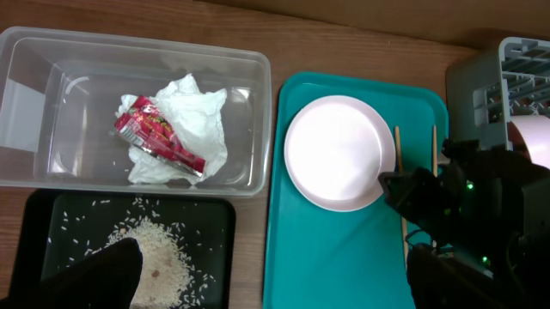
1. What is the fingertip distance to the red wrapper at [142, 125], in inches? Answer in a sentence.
The straight-line distance between the gripper tips and the red wrapper at [142, 125] is 13.5 inches.
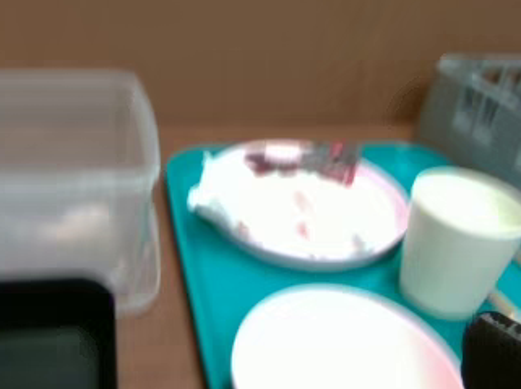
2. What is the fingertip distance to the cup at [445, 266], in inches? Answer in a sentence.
The straight-line distance between the gripper tips and the cup at [445, 266] is 11.9 inches.
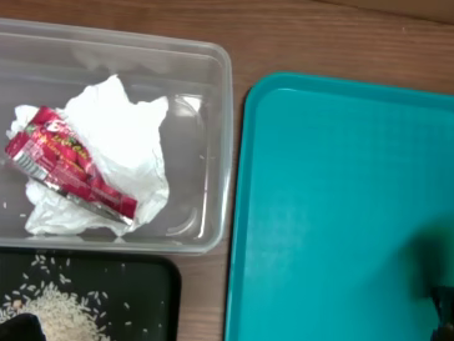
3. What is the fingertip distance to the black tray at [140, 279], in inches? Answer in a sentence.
The straight-line distance between the gripper tips and the black tray at [140, 279] is 13.7 inches.
